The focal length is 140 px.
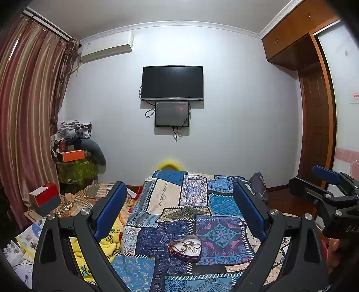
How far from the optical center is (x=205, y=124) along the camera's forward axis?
64.22 inches

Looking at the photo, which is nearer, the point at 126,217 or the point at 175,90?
the point at 126,217

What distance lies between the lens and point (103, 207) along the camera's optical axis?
8.5 centimetres

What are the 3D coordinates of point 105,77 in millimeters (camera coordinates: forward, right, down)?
(1536, -1032, -918)

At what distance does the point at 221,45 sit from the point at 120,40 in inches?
55.18

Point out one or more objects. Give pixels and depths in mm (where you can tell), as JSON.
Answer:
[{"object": "cluttered stand", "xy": [75, 166], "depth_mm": 1186}, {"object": "heart-shaped tin", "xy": [194, 254], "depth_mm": 302}, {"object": "red cord bracelet", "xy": [174, 246]}, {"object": "TV", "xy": [172, 82], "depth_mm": 1501}, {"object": "yellow blanket", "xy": [112, 238], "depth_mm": 424}, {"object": "patchwork bedspread", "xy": [215, 197], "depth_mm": 801}]

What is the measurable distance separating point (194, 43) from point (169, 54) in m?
0.403

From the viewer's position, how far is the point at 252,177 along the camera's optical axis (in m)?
1.655

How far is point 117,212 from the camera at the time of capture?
9.9cm

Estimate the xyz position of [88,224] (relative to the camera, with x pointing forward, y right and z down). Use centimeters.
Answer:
(6.6, -6.1, 5.3)

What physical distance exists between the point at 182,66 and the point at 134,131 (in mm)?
988

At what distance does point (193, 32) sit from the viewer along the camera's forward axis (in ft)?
4.828

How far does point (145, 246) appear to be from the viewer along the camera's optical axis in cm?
37.4

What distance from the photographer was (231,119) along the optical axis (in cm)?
162.6

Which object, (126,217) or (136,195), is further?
(136,195)

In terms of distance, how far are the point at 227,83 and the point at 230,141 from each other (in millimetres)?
740

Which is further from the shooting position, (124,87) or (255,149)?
(255,149)

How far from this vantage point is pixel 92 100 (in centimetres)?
156.4
